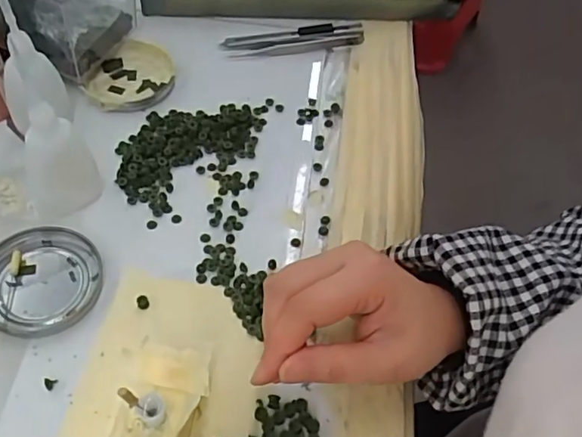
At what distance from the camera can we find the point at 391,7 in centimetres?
54.4

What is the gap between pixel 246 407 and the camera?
0.32 metres

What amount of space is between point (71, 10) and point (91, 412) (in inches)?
12.84

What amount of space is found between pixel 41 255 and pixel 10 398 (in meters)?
0.10

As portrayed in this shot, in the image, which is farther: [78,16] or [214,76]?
[214,76]

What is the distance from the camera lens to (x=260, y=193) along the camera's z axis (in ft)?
1.36

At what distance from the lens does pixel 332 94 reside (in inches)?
19.38

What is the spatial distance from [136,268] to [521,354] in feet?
0.79

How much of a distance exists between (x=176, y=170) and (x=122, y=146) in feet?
0.16

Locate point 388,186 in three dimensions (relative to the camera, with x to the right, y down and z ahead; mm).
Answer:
(72, -23, 422)

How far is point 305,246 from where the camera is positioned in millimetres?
392

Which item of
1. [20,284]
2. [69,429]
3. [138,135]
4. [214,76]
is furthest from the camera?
[214,76]

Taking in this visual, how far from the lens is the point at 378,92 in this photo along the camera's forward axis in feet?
1.61

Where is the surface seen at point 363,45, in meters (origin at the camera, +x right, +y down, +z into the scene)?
(0.064, -0.155, 0.526)

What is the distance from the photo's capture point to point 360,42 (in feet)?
1.74

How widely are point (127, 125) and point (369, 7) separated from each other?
25.3 cm

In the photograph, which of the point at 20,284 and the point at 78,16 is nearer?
the point at 20,284

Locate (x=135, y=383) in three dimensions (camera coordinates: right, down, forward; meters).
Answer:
(-0.084, 0.089, 0.290)

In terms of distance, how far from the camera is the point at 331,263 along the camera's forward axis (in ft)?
0.95

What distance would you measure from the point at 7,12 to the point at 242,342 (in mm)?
262

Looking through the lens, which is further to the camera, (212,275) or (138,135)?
(138,135)

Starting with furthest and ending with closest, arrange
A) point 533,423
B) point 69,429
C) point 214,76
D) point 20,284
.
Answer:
1. point 214,76
2. point 20,284
3. point 69,429
4. point 533,423

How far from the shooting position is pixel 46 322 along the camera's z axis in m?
0.34
